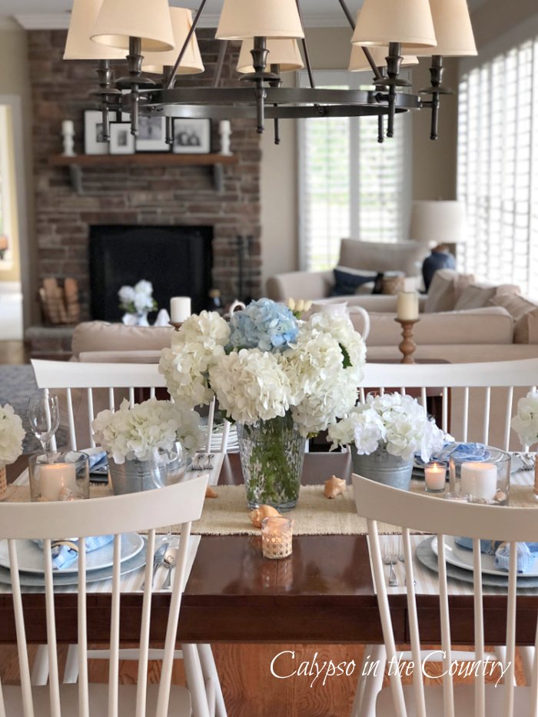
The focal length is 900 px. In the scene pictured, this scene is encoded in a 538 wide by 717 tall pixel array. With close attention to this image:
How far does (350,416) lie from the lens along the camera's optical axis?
1.83m

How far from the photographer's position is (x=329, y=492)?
1.94 m

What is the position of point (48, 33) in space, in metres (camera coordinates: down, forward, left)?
(-2.87, 7.95, 1.94)

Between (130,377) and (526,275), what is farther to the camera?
(526,275)

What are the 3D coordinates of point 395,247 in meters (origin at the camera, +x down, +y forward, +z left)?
(-0.96, 7.80, -1.10)

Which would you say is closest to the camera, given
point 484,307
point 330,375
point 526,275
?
point 330,375

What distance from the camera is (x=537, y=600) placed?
4.69 ft

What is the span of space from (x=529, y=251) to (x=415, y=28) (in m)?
4.42

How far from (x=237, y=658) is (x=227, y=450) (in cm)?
66

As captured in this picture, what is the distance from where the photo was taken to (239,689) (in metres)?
2.54

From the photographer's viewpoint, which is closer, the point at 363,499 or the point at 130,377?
the point at 363,499

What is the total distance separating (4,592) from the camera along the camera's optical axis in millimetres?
1464

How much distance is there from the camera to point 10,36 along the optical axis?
8172 mm

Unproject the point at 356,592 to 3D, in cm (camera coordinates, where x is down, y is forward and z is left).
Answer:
(38, 146, -14)

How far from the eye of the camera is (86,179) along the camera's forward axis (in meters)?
8.19

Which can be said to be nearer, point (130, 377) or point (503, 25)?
point (130, 377)

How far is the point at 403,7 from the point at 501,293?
3360 millimetres

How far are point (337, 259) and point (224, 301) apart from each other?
3.94ft

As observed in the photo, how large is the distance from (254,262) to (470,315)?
4.46 meters

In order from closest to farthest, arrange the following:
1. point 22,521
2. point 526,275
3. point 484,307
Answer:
point 22,521 → point 484,307 → point 526,275

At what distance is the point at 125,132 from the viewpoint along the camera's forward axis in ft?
26.4

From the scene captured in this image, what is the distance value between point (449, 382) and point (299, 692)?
0.96m

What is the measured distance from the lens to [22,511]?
1.25 metres
